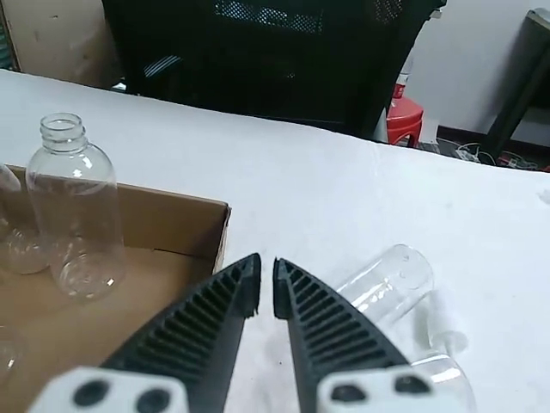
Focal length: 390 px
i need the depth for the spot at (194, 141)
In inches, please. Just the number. 16.0
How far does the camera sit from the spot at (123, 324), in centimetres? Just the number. 22.9
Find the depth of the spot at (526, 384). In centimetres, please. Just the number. 24.0
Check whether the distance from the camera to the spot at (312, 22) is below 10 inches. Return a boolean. false
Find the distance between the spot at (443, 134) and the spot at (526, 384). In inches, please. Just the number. 68.8
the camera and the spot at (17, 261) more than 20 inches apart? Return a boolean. false
